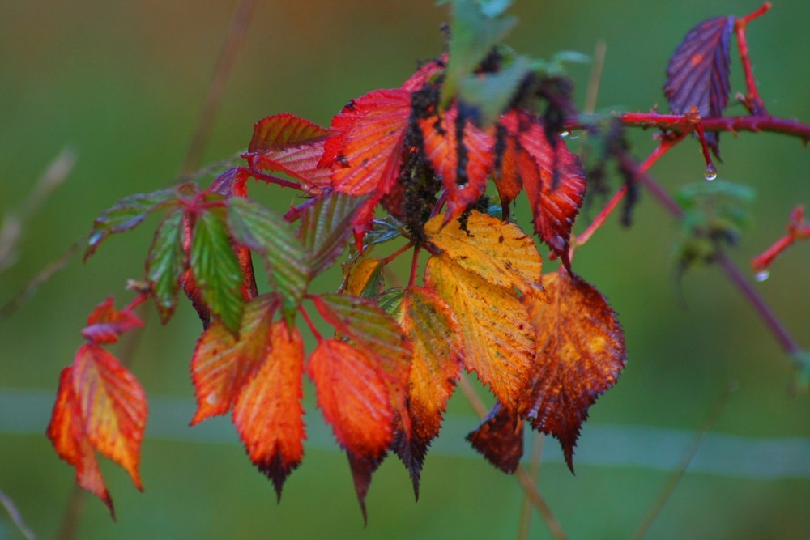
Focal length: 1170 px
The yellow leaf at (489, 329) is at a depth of 14 inches.
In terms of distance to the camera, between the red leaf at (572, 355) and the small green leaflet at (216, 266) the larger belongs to the red leaf.
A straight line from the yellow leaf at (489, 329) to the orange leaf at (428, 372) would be 1 inch long.
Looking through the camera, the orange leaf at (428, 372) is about 13 inches away.
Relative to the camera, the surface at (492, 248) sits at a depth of 14 inches.
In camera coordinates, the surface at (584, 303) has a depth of 15 inches.
